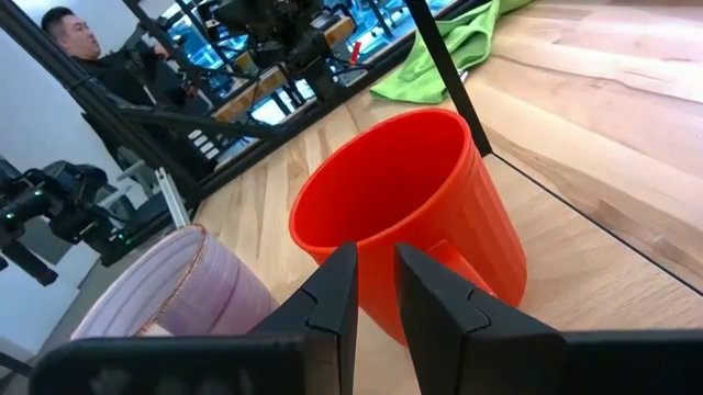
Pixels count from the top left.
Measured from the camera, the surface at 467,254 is 5 in away.
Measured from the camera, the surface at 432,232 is 5 in away.
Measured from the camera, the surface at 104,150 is 152 in away.
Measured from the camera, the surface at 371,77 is 28 in away.
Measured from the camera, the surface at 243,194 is 26 in away.
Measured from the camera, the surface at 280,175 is 24 in away.
